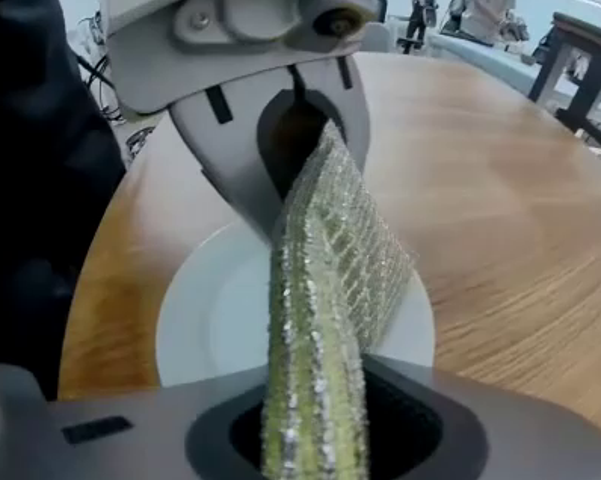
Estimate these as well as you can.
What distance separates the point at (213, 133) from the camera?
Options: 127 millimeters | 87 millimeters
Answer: 87 millimeters
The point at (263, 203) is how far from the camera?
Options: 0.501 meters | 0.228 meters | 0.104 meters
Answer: 0.104 meters
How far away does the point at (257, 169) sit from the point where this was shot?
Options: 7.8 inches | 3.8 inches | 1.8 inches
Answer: 3.8 inches
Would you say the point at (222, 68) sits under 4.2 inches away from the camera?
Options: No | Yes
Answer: Yes
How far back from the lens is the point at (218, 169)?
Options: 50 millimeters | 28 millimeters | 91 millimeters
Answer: 91 millimeters
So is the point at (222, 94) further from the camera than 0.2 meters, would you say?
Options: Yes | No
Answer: No
